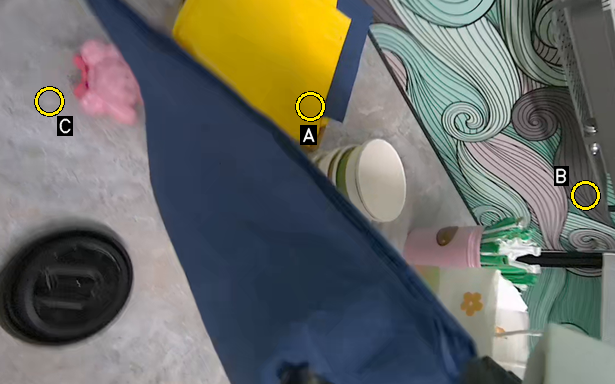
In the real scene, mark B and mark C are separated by 946 mm, point to point.
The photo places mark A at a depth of 514 mm.
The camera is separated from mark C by 381 mm.
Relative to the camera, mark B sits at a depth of 759 mm.
